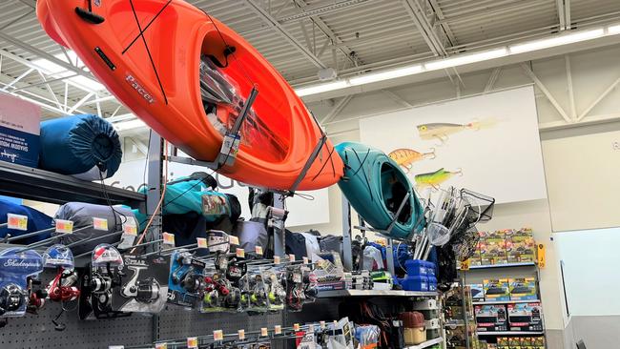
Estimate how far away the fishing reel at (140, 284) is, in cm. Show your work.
Endpoints: (119, 290), (160, 290)
True span ≈ 13.5 cm
Span in pixels = 160 - 119 = 41 px
Focal length ≈ 540 px
Distance = focal length × true span / span in pixels = 540 × 13.5 / 41 = 177.8 cm
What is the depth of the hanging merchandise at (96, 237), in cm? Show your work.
Endpoints: (59, 238), (138, 228)
True span ≈ 26.3 cm
Span in pixels = √((138 - 59)² + (238 - 228)²) = 80 px
Distance = focal length × true span / span in pixels = 540 × 26.3 / 80 = 177.5 cm
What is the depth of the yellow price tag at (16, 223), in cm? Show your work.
Endpoints: (7, 220), (27, 223)
True span ≈ 5.9 cm
Span in pixels = √((27 - 7)² + (223 - 220)²) = 20 px
Distance = focal length × true span / span in pixels = 540 × 5.9 / 20 = 159.3 cm
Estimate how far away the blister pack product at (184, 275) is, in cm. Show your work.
Endpoints: (188, 250), (181, 306)
True span ≈ 20.4 cm
Span in pixels = √((188 - 181)² + (306 - 250)²) = 56 px
Distance = focal length × true span / span in pixels = 540 × 20.4 / 56 = 196.7 cm
